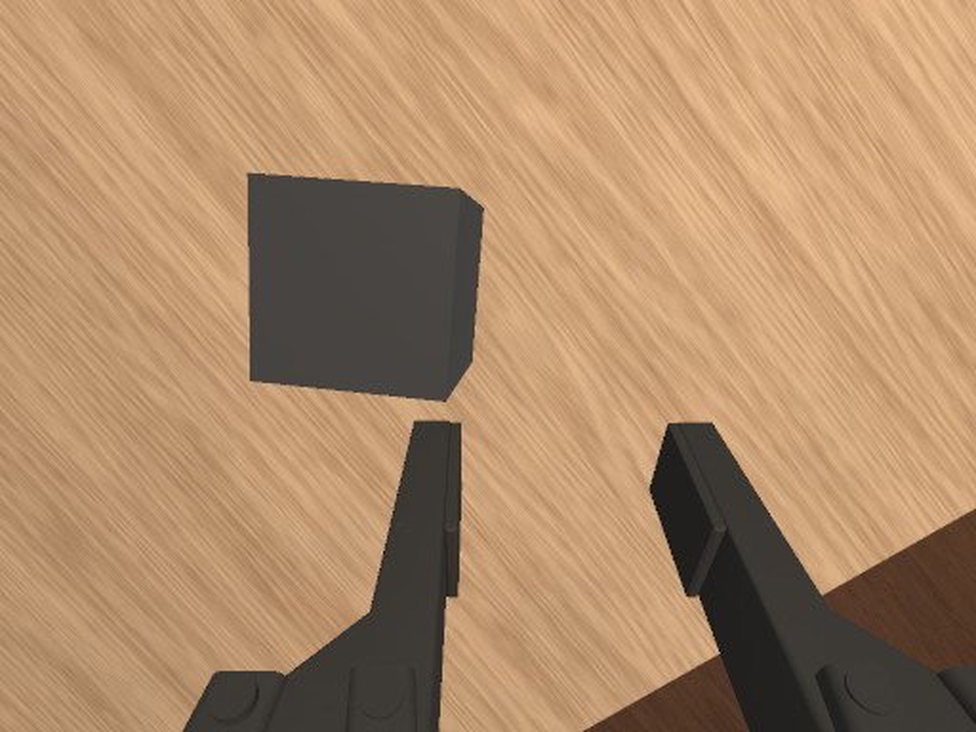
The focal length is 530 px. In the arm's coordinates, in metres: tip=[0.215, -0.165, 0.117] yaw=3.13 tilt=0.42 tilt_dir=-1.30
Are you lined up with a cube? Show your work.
Cube: at (363, 284)
Going straight down, the gripper lands at: (553, 375)
Gap right in the image ≈ -0.044 m
Gap up in the image ≈ 0.030 m
Image right, in the arm's axes = (cos(yaw), sin(yaw)) = (cos(3.13), sin(3.13)) = (-1.000, 0.012)
Image up, in the arm's axes = (-sin(yaw), cos(yaw)) = (-0.012, -1.000)
Move = gap right × image right + gap up × image up = -0.044 × (-1.000, 0.012) + 0.030 × (-0.012, -1.000) = (0.044, -0.031) m
Target = tip + move = (0.215, -0.165) + (0.044, -0.031) = (0.259, -0.196) m
Distance to move = √(0.044² + (-0.031)²) = 0.054 m
Lined up (within 0.02 m)? 0.054 ≥ 0.02, so no
